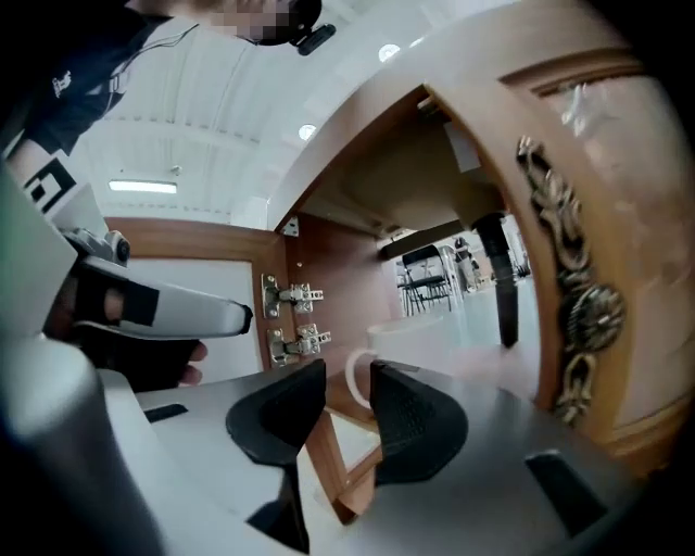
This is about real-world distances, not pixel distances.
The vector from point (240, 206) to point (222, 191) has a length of 43 cm.
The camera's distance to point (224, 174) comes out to 192 cm.
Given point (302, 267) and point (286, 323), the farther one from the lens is point (302, 267).
